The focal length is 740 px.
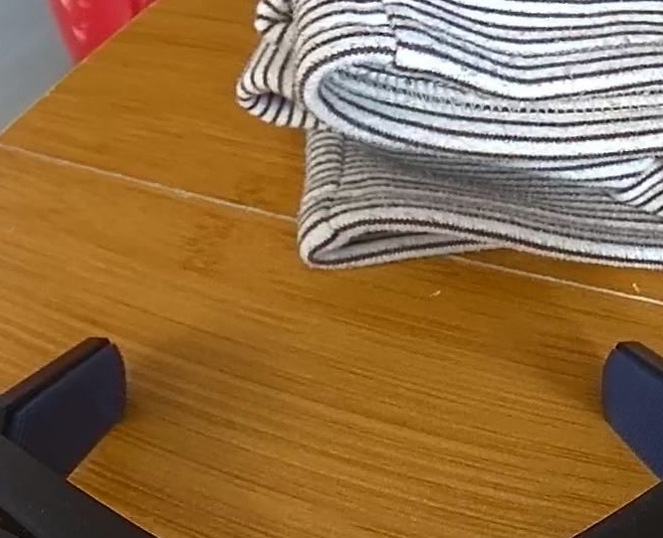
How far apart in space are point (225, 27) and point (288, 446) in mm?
184

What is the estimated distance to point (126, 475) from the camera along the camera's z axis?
148mm

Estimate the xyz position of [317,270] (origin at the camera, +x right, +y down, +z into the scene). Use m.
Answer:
(-0.004, 0.001, 0.188)

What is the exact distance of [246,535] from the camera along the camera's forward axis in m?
0.139

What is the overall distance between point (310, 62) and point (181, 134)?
0.092 m

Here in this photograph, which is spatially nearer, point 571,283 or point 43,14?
point 571,283

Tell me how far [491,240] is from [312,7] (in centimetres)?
6.8

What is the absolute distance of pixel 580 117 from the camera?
0.164m

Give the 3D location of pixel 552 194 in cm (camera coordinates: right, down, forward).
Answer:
(5.8, -1.9, 19.1)

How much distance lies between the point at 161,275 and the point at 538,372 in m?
0.095

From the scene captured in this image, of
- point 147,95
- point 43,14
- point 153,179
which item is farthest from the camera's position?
point 43,14

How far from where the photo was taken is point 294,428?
15.6 cm

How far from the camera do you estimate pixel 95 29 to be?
2.056 feet

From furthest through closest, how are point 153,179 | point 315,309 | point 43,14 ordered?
1. point 43,14
2. point 153,179
3. point 315,309

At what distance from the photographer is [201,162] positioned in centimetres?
22.0

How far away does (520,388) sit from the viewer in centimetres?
16.1

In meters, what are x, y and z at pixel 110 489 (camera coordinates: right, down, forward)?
(-0.045, 0.046, 0.145)

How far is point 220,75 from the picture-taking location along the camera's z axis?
25.4 cm

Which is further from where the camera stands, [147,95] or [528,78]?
[147,95]

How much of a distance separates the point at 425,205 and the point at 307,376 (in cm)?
4.9

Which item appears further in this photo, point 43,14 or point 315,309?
point 43,14

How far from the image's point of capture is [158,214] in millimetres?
203

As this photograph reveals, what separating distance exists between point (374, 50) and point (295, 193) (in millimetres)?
70
